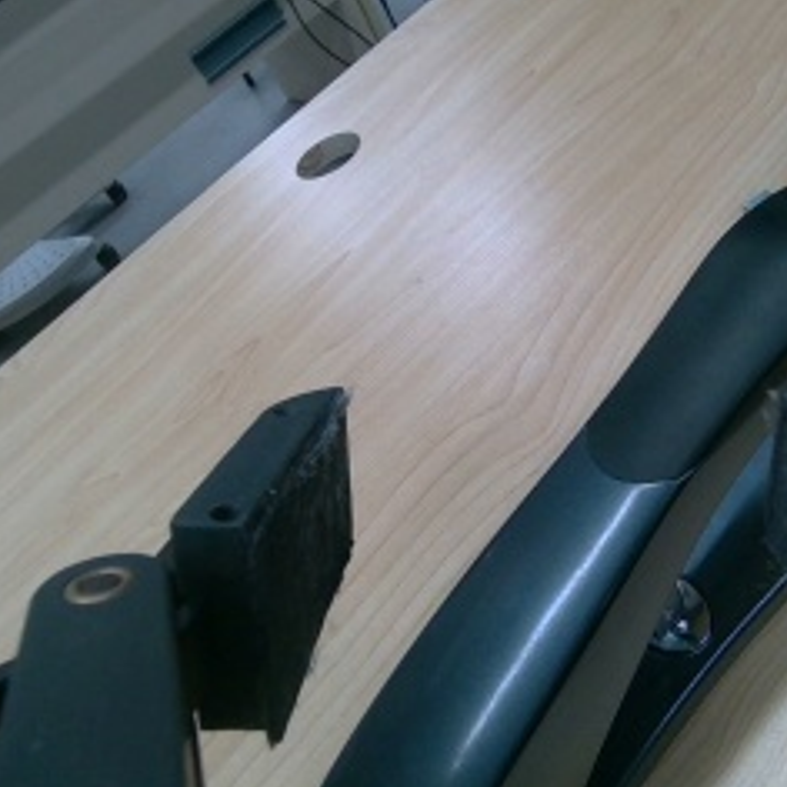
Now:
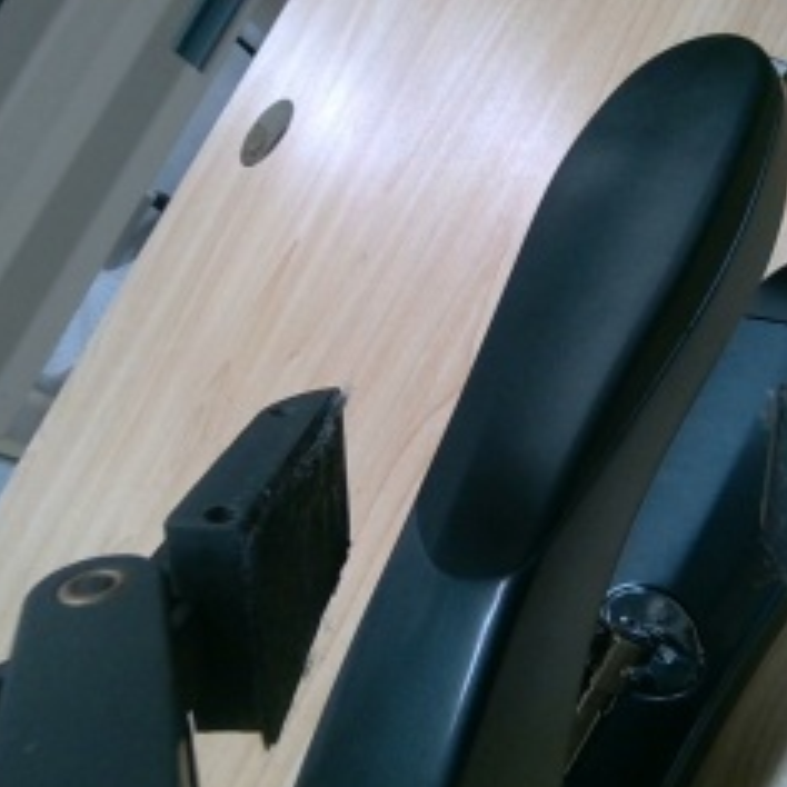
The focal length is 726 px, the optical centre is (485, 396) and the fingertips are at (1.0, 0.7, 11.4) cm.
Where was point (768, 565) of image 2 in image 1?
[771, 566]
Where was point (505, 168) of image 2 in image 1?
[567, 240]
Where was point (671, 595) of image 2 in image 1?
[689, 584]
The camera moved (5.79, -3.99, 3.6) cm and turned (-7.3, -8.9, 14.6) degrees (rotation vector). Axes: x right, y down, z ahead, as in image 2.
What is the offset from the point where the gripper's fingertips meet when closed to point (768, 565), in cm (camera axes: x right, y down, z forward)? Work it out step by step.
In image 1: (771, 566)
Lens distortion: small
Corrected for the turn = (771, 566) rotated by (7.3, 8.9, -14.6) degrees = (929, 385)
Shift in y = 385 - 565 = -180 px
Pixels from centre = 385 - 396 = -11 px
Depth = (focal length * move down - pixels from centre * move ahead) / shift = (726 * (-3.99) - (-11) * 3.6) / (-180) = (-2896.74 - (-39.6)) / (-180) = -2857.14 / (-180) = 15.9 cm
Right of the camera = (x - centre x) * depth / focal length = (768 - 485) * 15.9 / 726 = 6.2 cm
Down from the camera = (y - centre y) * depth / focal length = (565 - 396) * 15.9 / 726 = 3.7 cm
Offset = (right, down, depth) - fingertips = (6.2, 3.7, 15.9) - (1.0, 0.7, 11.4) = (5.2, 3.0, 4.5) cm
Between the fingers? no
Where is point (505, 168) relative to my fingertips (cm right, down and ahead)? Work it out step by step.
In image 1: (567, 240)
Lens distortion: small
Corrected for the turn = (567, 240) rotated by (7.3, 8.9, -14.6) degrees = (631, 103)
Shift in x = 631 - 505 = 126 px
Pixels from centre = 631 - 485 = 146 px
Depth = (focal length * move right - pixels from centre * move ahead) / shift = (726 * 5.79 - 146 * 3.6) / 126 = (4203.54 - 525.6) / 126 = 3677.94 / 126 = 29.2 cm
Right of the camera = (x - centre x) * depth / focal length = (505 - 485) * 29.2 / 726 = 0.8 cm
Down from the camera = (y - centre y) * depth / focal length = (168 - 396) * 29.2 / 726 = -9.2 cm
Offset = (right, down, depth) - fingertips = (0.8, -9.2, 29.2) - (1.0, 0.7, 11.4) = (-0.2, -9.9, 17.8) cm
Between the fingers? no
